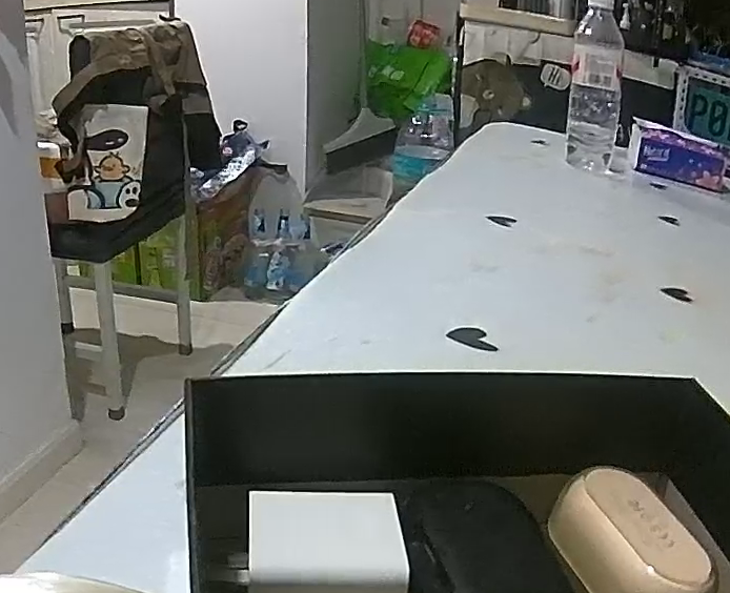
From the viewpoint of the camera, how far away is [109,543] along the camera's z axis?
10.58 inches

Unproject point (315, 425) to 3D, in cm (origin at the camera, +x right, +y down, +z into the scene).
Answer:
(-1.7, 4.4, 26.5)

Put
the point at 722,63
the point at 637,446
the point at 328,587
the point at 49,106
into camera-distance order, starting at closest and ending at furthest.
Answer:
the point at 328,587 → the point at 637,446 → the point at 49,106 → the point at 722,63

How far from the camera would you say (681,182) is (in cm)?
96.7

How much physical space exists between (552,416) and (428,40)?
7.643 ft

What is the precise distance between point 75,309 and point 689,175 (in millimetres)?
1490

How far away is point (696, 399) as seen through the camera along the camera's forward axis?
28.4 cm

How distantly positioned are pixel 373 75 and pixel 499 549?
2300 mm

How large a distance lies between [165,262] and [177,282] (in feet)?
0.429

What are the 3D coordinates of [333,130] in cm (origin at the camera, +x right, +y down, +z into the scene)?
(-7.8, -50.6, 235.9)

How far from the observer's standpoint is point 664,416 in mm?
293

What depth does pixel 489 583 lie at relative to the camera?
0.227 metres

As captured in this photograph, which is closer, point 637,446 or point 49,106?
point 637,446

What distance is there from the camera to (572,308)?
0.523 metres

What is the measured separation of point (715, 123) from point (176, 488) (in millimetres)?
1957

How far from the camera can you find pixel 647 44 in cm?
192.2

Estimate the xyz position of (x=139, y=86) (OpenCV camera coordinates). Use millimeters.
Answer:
(-409, -421, 1447)

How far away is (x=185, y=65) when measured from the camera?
162.0cm

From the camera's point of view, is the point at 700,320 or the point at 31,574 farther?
the point at 700,320

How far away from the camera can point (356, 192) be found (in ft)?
7.999

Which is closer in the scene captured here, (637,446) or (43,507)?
(637,446)

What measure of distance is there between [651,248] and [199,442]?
0.541 m

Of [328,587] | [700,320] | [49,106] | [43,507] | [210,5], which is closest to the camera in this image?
[328,587]
